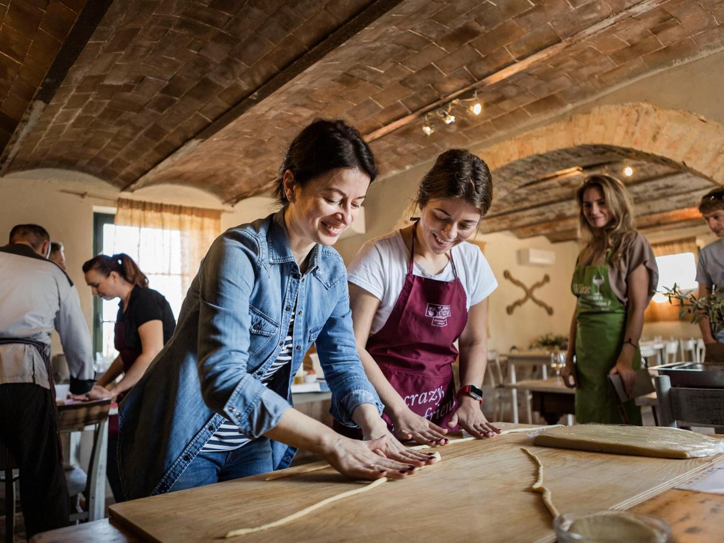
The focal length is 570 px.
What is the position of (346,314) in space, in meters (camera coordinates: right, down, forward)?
(-0.04, 0.12, 1.53)

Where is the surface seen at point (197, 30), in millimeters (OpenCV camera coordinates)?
(-1010, -1477, 3498)

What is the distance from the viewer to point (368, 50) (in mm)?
3904

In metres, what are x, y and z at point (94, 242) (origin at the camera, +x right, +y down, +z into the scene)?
(-3.02, -0.32, 6.41)

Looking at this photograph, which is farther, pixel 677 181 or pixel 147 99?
pixel 677 181

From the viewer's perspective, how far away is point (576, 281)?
8.76ft

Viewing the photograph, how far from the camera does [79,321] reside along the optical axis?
9.67 ft

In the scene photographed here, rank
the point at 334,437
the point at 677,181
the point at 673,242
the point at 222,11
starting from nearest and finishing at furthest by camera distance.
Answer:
the point at 334,437 < the point at 222,11 < the point at 677,181 < the point at 673,242

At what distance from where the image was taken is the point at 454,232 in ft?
5.59

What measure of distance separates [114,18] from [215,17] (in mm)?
595

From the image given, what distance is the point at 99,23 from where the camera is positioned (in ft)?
9.93

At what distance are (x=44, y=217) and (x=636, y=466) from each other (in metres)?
6.30

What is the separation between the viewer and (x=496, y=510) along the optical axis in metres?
0.85

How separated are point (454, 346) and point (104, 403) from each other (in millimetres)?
1736

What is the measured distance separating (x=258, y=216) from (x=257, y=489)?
6.67m

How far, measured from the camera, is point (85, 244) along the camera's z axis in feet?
20.2

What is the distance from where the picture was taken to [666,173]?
7.15 metres

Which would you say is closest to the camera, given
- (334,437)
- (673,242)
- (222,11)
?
(334,437)

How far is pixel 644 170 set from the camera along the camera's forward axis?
699cm

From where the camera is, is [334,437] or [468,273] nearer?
[334,437]

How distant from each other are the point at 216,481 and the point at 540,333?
9790mm

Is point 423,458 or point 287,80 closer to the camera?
point 423,458

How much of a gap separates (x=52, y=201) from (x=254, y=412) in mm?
5965
